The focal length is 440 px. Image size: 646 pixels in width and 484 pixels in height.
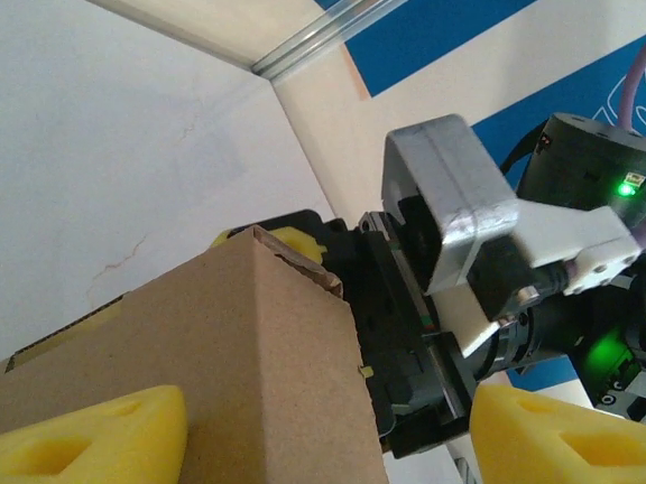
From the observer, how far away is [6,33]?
282mm

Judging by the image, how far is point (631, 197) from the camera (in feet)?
0.570

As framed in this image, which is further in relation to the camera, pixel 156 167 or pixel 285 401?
pixel 156 167

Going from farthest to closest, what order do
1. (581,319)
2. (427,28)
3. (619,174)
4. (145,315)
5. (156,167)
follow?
(427,28) → (156,167) → (581,319) → (619,174) → (145,315)

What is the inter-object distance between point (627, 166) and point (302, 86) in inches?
24.11

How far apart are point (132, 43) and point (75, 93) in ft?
0.394

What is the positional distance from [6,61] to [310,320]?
28.3cm

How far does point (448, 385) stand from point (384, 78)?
1.996 feet

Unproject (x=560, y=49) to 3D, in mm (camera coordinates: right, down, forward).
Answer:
(328, -266, 605)

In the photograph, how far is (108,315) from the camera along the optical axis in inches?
5.67

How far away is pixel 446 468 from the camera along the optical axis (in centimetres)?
65.3

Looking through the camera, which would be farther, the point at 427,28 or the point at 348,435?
the point at 427,28

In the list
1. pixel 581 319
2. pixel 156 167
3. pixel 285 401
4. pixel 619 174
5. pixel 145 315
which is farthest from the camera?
pixel 156 167

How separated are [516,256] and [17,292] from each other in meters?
0.230

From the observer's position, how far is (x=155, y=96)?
0.401m

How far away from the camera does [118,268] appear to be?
0.923 ft

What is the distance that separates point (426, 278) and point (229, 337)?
0.068 m

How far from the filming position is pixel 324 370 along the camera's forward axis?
0.111 meters

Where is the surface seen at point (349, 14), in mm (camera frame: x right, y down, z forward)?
(39, -341, 657)

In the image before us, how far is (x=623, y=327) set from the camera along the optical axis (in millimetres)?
201

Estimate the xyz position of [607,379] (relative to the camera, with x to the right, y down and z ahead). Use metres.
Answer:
(0.133, 0.064, 0.204)

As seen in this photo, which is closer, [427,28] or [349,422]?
[349,422]

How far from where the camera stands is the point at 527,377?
27.26 inches
